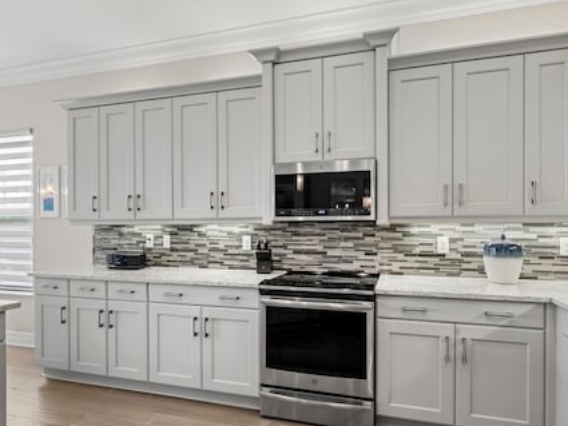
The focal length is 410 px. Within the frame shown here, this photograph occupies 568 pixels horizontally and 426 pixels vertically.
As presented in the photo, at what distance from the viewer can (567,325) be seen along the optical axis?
2.11 metres

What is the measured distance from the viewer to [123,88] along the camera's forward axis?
4316mm

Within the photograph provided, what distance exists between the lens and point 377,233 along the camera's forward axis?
326 centimetres

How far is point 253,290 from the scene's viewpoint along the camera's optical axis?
9.67 feet

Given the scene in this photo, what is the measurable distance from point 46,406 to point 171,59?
3.19 m

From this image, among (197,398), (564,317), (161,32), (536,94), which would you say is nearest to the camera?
(564,317)

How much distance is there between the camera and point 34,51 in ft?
14.0

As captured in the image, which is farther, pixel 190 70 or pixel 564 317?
pixel 190 70

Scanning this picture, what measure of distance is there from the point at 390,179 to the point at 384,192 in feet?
0.39

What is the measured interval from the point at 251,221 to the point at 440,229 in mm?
1462

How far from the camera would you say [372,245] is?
3272 mm

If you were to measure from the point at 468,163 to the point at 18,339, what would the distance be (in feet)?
16.2

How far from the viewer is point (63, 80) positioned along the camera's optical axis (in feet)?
15.0

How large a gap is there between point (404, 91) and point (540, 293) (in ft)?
5.18

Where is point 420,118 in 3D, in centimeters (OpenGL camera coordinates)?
(95, 65, -288)

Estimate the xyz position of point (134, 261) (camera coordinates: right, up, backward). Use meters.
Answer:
(-1.36, -0.45, -3.79)

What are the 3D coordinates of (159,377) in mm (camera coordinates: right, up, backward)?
(-965, -1286, -3183)

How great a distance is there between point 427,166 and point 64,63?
3846 millimetres

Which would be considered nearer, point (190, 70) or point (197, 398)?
point (197, 398)

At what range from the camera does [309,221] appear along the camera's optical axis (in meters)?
3.15

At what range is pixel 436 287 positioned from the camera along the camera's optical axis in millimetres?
2608

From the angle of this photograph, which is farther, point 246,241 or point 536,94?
point 246,241

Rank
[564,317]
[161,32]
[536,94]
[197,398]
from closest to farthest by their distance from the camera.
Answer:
[564,317] → [536,94] → [197,398] → [161,32]
